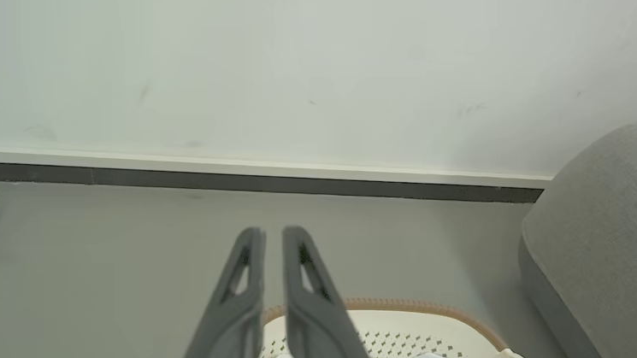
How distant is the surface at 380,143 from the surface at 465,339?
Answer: 0.412 m
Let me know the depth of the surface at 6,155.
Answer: 0.670 m
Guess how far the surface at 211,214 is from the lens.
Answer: 0.754 m
